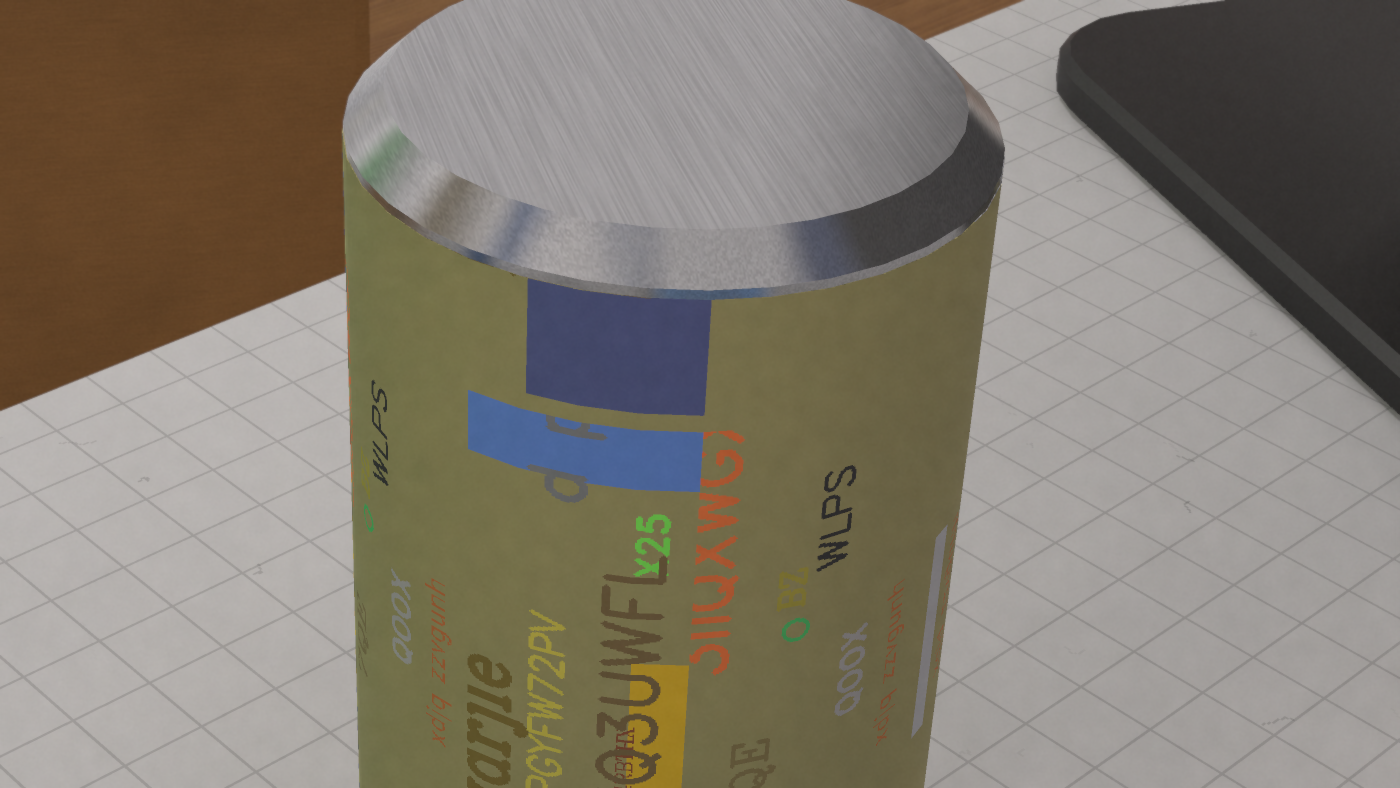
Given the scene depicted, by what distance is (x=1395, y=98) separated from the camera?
524mm

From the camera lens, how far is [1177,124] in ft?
1.67

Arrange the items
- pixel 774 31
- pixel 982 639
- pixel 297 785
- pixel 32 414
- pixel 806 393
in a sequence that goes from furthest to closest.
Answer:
pixel 32 414 → pixel 982 639 → pixel 297 785 → pixel 774 31 → pixel 806 393

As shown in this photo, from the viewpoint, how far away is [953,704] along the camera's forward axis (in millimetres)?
371

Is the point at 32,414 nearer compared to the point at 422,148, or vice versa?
the point at 422,148

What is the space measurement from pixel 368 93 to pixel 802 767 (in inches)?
3.21

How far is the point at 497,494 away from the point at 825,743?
0.05m

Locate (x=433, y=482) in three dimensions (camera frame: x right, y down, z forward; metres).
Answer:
(-0.026, 0.009, 0.255)

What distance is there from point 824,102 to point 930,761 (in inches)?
5.21

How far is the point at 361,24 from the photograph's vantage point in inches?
52.51

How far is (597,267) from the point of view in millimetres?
234

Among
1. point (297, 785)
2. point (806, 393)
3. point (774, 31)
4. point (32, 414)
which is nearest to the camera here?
point (806, 393)

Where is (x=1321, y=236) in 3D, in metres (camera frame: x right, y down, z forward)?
(0.113, -0.029, 0.474)

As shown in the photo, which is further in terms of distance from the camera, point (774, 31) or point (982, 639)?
point (982, 639)

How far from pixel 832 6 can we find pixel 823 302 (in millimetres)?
51

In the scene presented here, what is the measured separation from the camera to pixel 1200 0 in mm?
585

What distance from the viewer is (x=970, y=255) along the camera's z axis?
0.25 metres

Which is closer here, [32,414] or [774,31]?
[774,31]

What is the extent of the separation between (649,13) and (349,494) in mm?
154

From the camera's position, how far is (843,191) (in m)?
0.24

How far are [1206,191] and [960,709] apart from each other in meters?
0.15

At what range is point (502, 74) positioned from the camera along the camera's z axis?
259 millimetres

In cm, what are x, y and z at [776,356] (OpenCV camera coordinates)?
(0.7, -0.3, 23.8)
